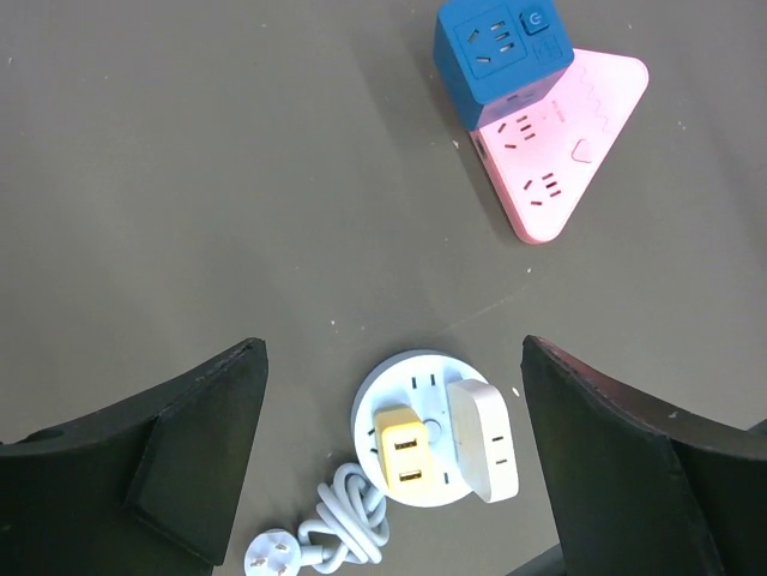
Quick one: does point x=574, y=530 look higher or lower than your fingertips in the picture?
In the picture, point x=574, y=530 appears lower than the fingertips.
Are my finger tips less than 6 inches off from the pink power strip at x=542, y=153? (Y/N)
N
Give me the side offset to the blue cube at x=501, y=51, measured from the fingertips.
2.3 inches right, roughly.
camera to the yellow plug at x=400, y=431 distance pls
The depth is 10.1 inches.
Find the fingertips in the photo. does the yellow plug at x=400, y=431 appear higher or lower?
In the photo, the yellow plug at x=400, y=431 appears lower than the fingertips.
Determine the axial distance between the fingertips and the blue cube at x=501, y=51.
I'd say 7.1 inches.
